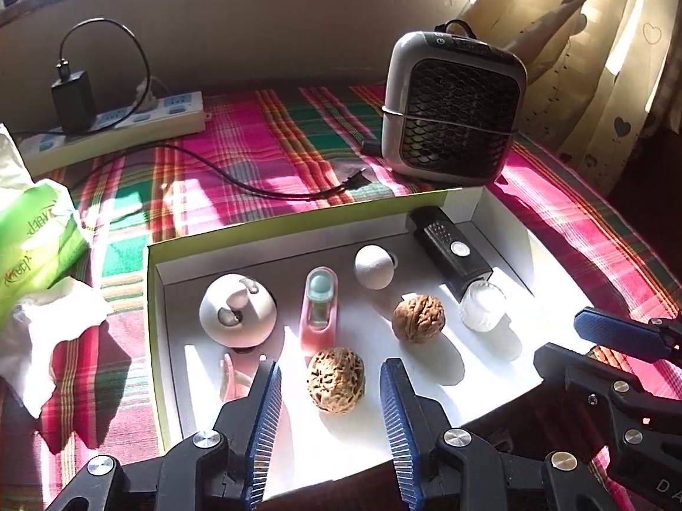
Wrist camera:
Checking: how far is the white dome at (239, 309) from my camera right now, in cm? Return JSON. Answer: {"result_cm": 18.2}
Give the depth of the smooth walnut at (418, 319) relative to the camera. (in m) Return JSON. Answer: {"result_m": 0.183}
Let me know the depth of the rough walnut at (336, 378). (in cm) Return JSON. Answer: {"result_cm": 15.1}
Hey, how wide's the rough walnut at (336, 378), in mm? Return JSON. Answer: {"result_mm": 27}
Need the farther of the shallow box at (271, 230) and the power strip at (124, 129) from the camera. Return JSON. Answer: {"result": "power strip"}
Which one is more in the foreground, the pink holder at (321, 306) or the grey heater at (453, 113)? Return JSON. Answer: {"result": "pink holder"}
